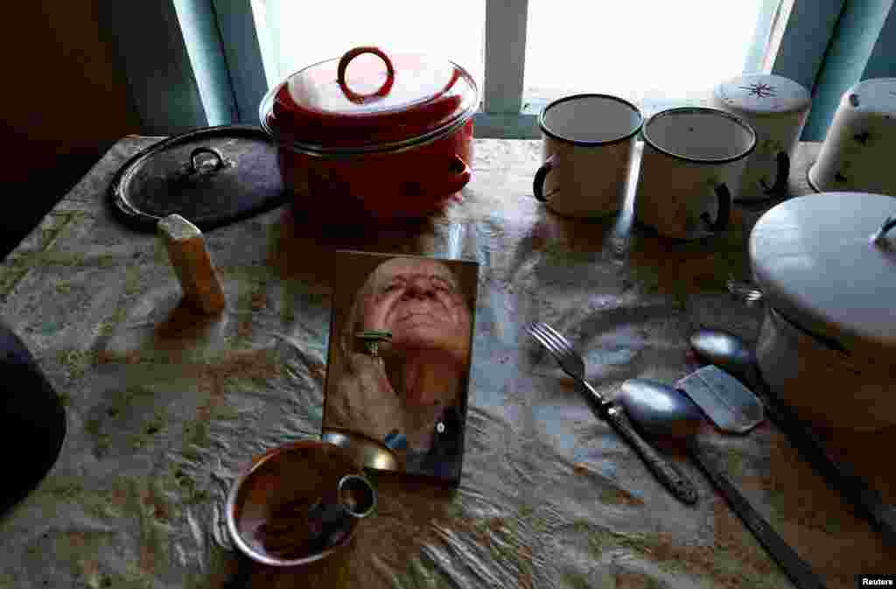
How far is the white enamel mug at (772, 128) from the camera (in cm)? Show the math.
Edges: (760, 72), (760, 201)
Physical size ≈ 15.2 cm
Size in pixels = 201 − 72 = 129 px
Focal length ≈ 660 px
Depth = focal length × physical size ÷ size in pixels = 660 × 15.2 ÷ 129 = 77.8 cm
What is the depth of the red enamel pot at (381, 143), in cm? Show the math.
Edges: (259, 113), (475, 113)
Physical size ≈ 24.7 cm
Size in pixels = 475 − 259 = 216 px
Depth = focal length × physical size ÷ size in pixels = 660 × 24.7 ÷ 216 = 75.5 cm
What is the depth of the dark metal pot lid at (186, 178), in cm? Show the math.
Edges: (108, 201), (278, 160)
Physical size ≈ 23.2 cm
Size in pixels = √((278 − 108)² + (201 − 160)²) = 175 px
Depth = focal length × physical size ÷ size in pixels = 660 × 23.2 ÷ 175 = 87.5 cm
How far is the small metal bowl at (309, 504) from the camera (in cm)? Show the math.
Edges: (240, 555), (346, 454)
Physical size ≈ 11.2 cm
Size in pixels = √((346 − 240)² + (555 − 454)²) = 146 px
Depth = focal length × physical size ÷ size in pixels = 660 × 11.2 ÷ 146 = 50.6 cm
